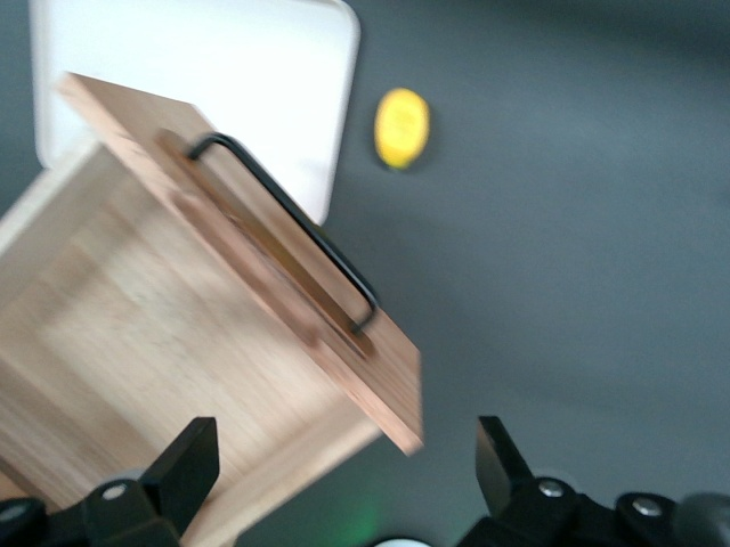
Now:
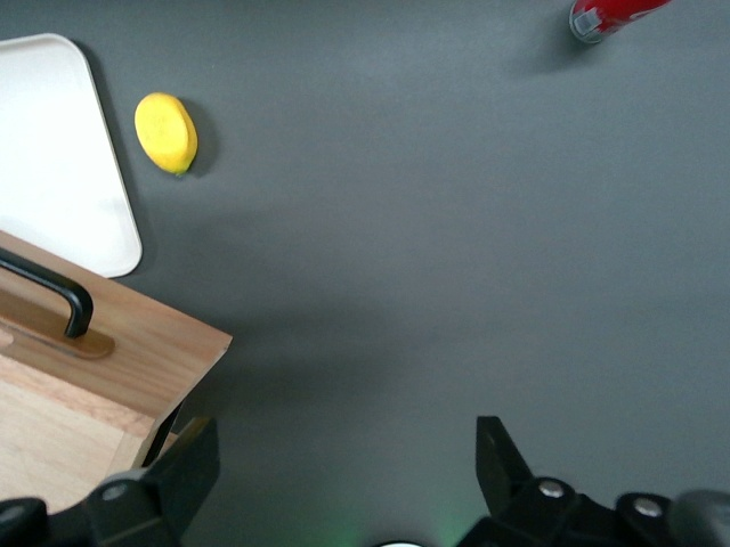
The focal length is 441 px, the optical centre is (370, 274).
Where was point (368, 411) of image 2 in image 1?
[445, 430]
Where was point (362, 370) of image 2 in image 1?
[457, 395]
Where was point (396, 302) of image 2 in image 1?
[517, 352]
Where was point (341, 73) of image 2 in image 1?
[576, 140]
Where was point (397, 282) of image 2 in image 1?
[528, 336]
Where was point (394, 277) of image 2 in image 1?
[527, 331]
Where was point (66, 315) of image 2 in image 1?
[343, 306]
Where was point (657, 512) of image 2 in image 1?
on the gripper
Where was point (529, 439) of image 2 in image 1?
hidden
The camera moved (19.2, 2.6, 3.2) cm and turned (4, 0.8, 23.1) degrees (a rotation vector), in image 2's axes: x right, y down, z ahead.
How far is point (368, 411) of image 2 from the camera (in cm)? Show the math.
Same point in image 1: (445, 430)
Lens distortion: small
Corrected for the turn = (445, 430) rotated by (-4, -0.8, -23.1) degrees = (503, 422)
Shift in x = 503 − 368 = 135 px
Pixels from centre = 503 − 370 = 133 px
Depth = (focal length × move right − pixels from centre × move ahead) ÷ shift = (441 × 19.2 − 133 × 3.2) ÷ 135 = (8467.2 − 425.6) ÷ 135 = 8041.6 ÷ 135 = 59.6 cm
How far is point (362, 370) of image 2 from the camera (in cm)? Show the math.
Same point in image 1: (457, 395)
Lens distortion: small
Corrected for the turn = (457, 395) rotated by (-4, -0.8, -23.1) degrees = (500, 384)
Shift in x = 500 − 362 = 138 px
Pixels from centre = 500 − 370 = 130 px
Depth = (focal length × move right − pixels from centre × move ahead) ÷ shift = (441 × 19.2 − 130 × 3.2) ÷ 138 = (8467.2 − 416) ÷ 138 = 8051.2 ÷ 138 = 58.3 cm
